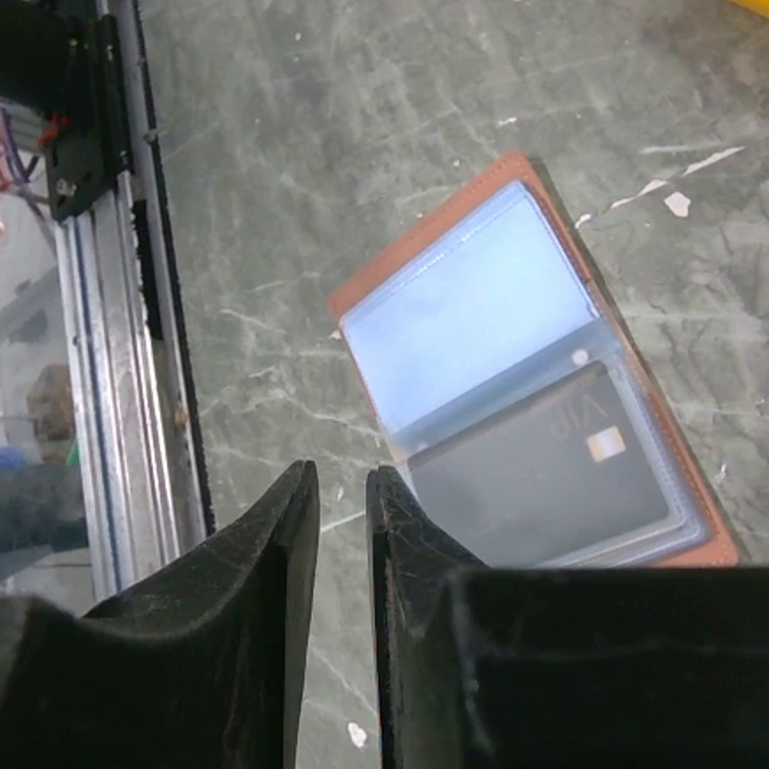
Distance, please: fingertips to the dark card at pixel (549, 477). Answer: 10.5 cm
